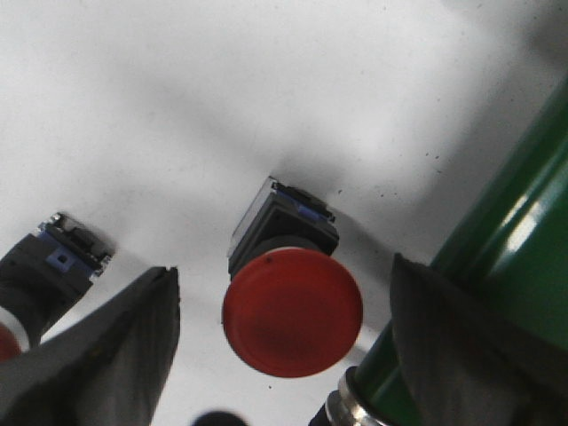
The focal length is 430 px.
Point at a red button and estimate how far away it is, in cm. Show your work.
Location: (293, 306)
Endpoints: (223, 312), (361, 312)
Span in pixels = 361 − 223 = 138 px
Actual span ≈ 3.7 cm
Distance from the camera = focal length × actual span ÷ span in pixels = 430 × 3.7 ÷ 138 = 11.5 cm
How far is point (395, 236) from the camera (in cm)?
19.5
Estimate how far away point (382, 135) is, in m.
0.182
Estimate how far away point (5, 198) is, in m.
0.178
